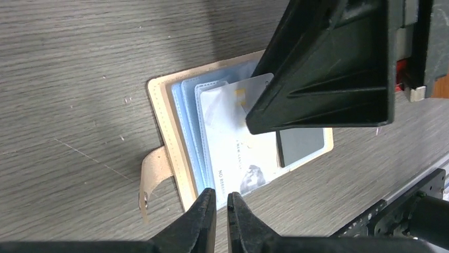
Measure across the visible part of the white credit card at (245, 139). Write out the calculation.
Physical span ≈ 8.2 cm
Opposite edges: (234, 84), (255, 189)
Span in pixels = √((255 - 234)² + (189 - 84)²) = 107 px
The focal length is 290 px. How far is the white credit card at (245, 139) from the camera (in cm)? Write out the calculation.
Distance = focal length · physical span / span in pixels = 290 · 8.2 / 107 = 22.2 cm
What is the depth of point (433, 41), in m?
0.12
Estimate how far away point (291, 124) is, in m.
0.17
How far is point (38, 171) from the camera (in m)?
0.15
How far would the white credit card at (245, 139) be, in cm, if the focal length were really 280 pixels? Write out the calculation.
Distance = focal length · physical span / span in pixels = 280 · 8.2 / 107 = 21.5 cm
